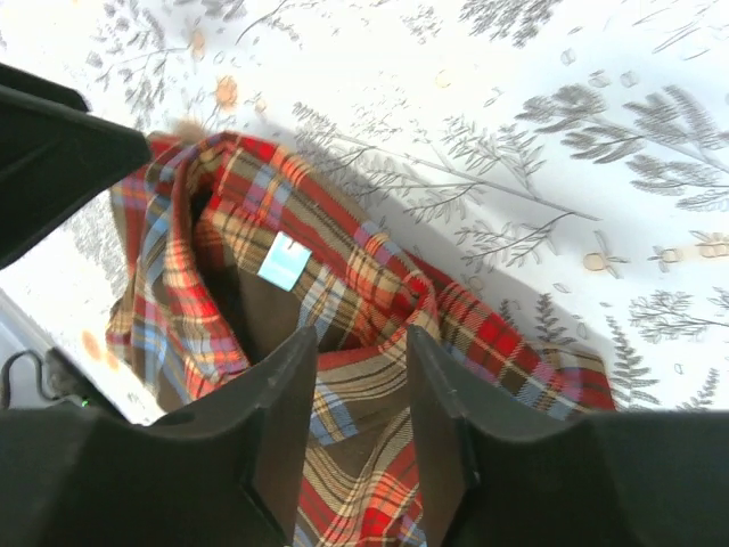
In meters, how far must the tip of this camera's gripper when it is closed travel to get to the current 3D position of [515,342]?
0.08

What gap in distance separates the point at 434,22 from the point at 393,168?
0.226 feet

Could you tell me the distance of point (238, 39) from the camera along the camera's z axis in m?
0.26

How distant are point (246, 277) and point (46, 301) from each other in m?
0.43

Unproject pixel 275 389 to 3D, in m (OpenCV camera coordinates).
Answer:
(-0.018, 0.023, 0.091)

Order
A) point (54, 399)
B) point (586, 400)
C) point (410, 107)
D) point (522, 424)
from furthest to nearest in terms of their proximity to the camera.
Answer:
point (54, 399) → point (410, 107) → point (586, 400) → point (522, 424)

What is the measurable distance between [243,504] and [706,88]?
0.20 meters

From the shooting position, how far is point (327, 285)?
22.5 cm

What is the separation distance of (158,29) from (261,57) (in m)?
0.09

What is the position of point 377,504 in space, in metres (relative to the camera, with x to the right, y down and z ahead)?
(0.007, 0.121, 0.238)

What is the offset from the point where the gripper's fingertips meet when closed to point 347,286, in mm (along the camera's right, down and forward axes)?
(-7, -15, 69)

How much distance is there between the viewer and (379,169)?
0.780ft

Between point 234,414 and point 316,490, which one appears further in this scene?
point 316,490

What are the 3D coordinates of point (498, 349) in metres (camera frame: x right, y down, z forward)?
(0.058, 0.031, 0.194)

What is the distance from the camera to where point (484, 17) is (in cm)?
18.9

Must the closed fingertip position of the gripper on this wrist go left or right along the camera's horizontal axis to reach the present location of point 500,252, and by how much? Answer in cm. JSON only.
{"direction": "right", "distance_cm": 6.7}

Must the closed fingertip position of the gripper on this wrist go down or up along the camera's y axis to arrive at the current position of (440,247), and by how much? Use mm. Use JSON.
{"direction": "up", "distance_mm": 35}

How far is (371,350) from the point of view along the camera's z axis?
18.9 cm

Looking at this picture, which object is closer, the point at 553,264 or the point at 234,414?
the point at 234,414

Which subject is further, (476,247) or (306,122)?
(306,122)

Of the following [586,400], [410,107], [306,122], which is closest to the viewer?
[586,400]

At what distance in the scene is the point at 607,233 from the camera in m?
0.19

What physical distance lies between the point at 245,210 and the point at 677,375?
0.21 metres

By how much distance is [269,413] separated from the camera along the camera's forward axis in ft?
0.26

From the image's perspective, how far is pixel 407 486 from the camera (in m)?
0.23

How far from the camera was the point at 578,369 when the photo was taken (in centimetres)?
19.1

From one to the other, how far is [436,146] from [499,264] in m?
0.07
